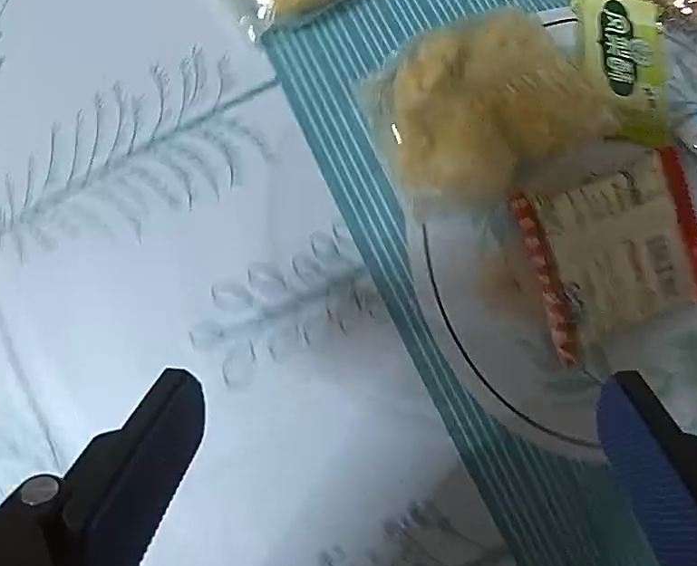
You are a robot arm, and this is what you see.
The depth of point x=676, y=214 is 20.1 centimetres.
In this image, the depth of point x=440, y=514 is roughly 20.5 centimetres.
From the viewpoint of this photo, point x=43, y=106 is 20.3 centimetres away.
